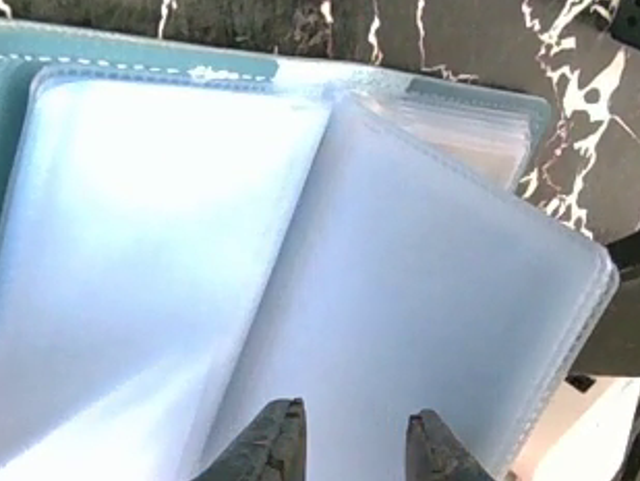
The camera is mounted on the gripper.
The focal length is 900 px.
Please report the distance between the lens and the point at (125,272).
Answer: 13.6 cm
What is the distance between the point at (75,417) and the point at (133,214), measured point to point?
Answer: 3.6 cm
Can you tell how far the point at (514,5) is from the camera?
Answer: 19.6 cm
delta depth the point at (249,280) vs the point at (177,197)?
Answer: 2.3 cm
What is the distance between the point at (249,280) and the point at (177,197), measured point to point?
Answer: 2.8 cm
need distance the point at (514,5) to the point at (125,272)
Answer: 10.8 cm
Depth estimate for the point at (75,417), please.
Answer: 14.4 cm
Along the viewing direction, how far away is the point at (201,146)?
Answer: 13.6 cm
